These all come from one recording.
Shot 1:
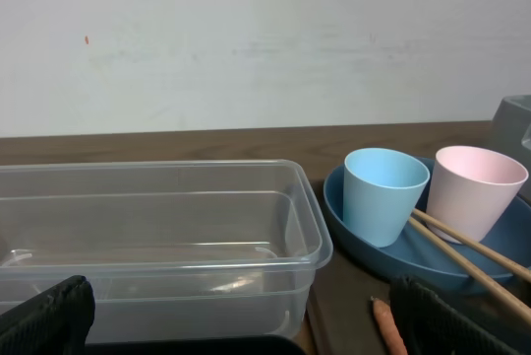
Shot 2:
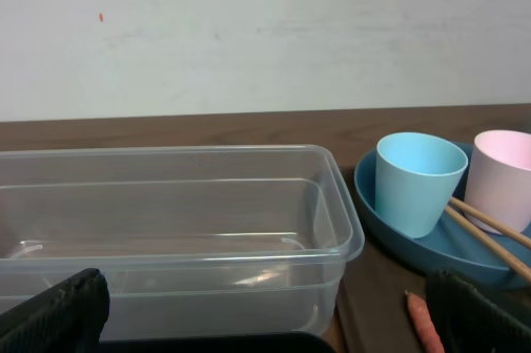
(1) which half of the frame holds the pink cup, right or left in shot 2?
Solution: Right.
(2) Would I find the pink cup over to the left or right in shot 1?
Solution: Right.
